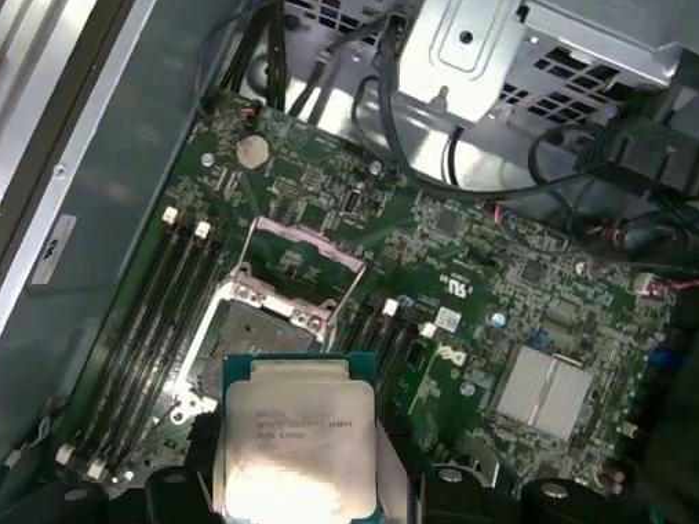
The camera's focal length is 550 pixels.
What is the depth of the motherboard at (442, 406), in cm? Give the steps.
Real span ≈ 31.0 cm
Endpoints: (126, 270), (621, 484)
Apparent span = √((621 - 126)² + (484 - 270)²) = 539 px
Distance from the camera = focal length · real span / apparent span = 550 · 31.0 / 539 = 31.6 cm
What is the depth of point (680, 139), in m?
0.25
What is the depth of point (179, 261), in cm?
32.4
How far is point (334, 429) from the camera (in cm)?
15.4
